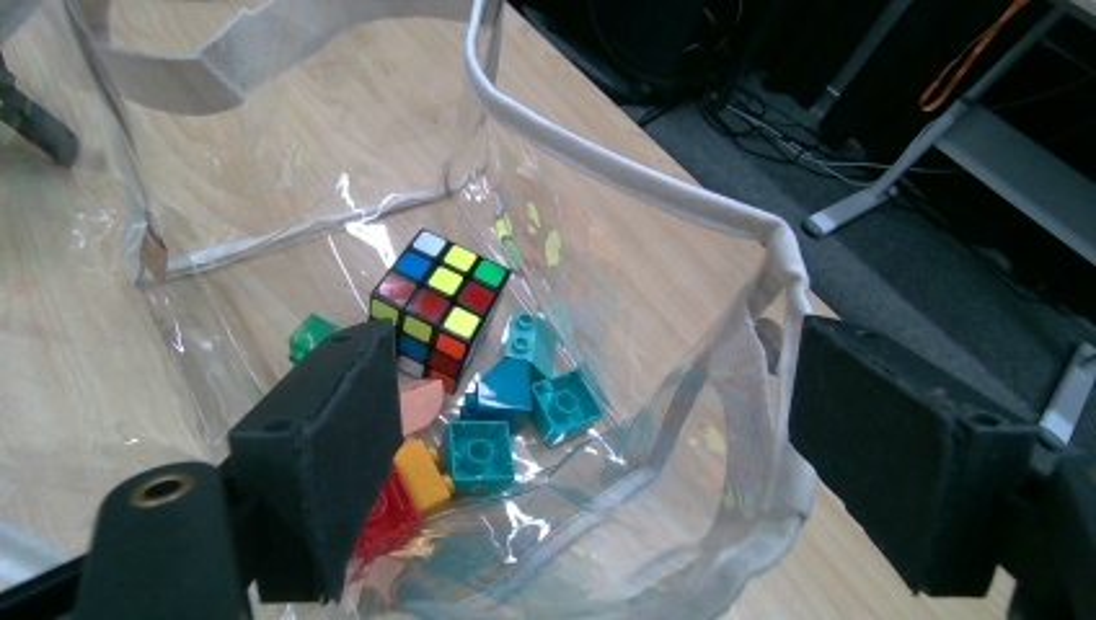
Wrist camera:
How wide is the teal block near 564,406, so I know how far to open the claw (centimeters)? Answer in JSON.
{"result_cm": 3.8}
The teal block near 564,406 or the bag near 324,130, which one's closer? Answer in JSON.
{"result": "teal block"}
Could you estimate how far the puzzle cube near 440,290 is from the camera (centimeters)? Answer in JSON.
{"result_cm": 29.0}
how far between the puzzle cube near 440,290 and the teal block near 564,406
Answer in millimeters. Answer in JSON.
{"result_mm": 97}
